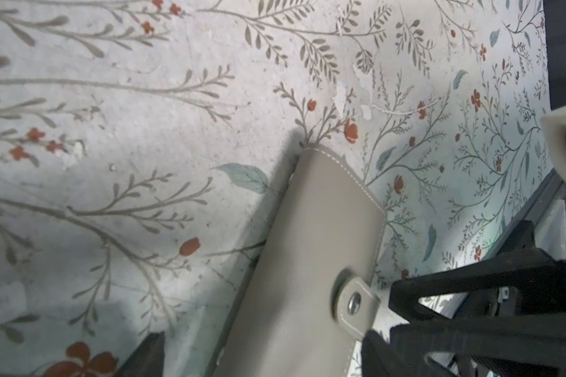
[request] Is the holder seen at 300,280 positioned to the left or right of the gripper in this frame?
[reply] Looks like right.
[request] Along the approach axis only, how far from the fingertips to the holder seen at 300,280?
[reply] Around 1.1 inches to go.
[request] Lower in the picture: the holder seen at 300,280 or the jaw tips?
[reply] In the picture, the jaw tips appear lower than the holder seen at 300,280.
